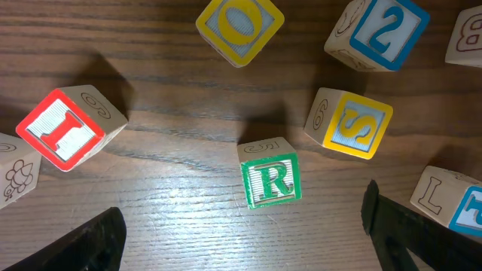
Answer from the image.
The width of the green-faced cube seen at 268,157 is 3.0 cm.
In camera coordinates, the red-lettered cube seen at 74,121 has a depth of 11.2 cm.
